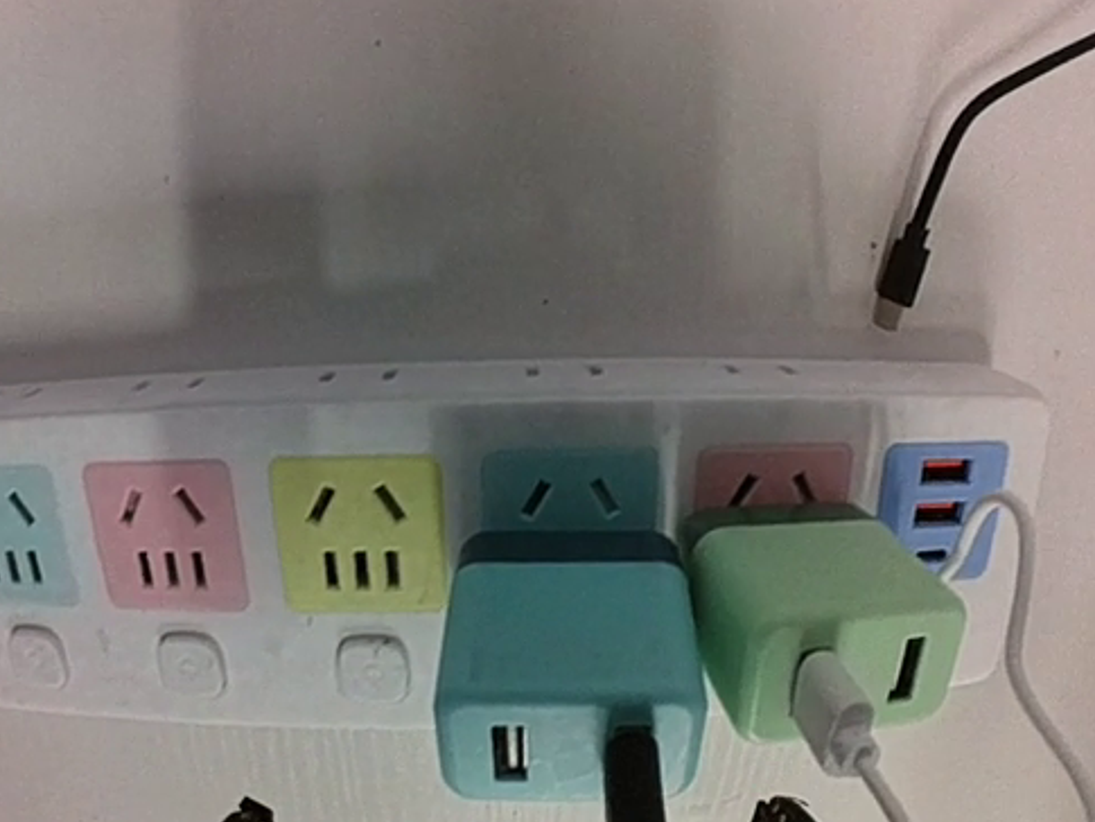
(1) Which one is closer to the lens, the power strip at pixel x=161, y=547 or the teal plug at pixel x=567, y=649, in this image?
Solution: teal plug
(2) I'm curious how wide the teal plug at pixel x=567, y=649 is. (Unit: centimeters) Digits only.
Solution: 3.9
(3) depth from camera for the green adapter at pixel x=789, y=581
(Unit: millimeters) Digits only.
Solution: 121
